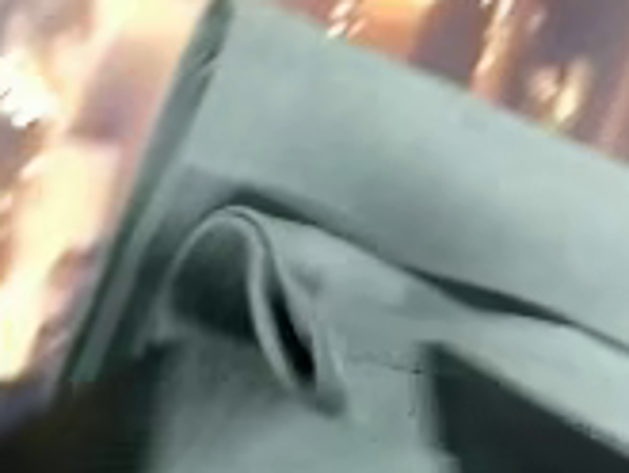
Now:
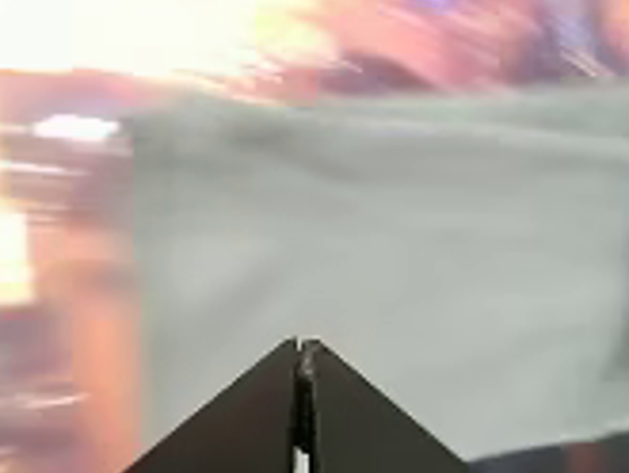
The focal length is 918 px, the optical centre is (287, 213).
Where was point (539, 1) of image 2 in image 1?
out of view
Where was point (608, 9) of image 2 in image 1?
out of view
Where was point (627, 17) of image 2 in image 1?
out of view
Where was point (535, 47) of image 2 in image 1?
out of view
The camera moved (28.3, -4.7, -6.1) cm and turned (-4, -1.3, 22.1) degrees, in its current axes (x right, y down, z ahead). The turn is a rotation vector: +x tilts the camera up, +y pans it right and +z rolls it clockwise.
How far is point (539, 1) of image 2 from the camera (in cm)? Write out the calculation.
Same point in image 1: out of view, so can't triangulate
Depth: about 40.4 cm
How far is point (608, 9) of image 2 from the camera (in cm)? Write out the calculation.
Same point in image 1: out of view, so can't triangulate
Depth: about 42.3 cm
